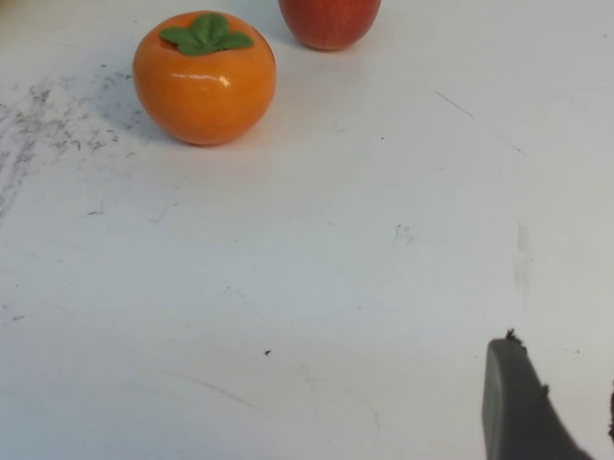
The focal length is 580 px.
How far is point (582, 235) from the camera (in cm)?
33.4
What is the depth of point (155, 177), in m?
0.34
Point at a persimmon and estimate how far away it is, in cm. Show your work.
Position in the image: (203, 58)
Endpoints: (157, 27), (254, 124)
Apparent size = sqrt((254 - 157)**2 + (124 - 27)**2) = 137 px
Physical size ~ 7.9 cm
Distance = focal length * physical size / apparent size = 580 * 7.9 / 137 = 33.4 cm
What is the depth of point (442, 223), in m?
0.33
